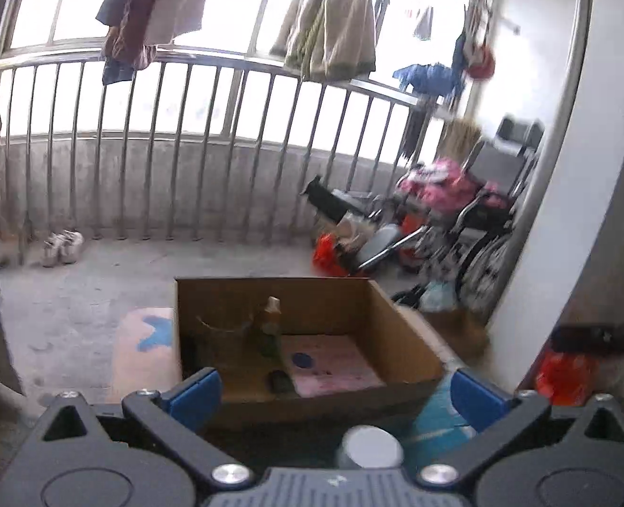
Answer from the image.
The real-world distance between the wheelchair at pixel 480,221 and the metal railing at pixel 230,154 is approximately 1.38 m.
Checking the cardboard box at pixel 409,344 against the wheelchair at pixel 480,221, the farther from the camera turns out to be the wheelchair.
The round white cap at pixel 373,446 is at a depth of 0.28 m.
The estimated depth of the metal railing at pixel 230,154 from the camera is 1.94 m.
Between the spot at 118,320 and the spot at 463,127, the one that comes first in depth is the spot at 118,320.
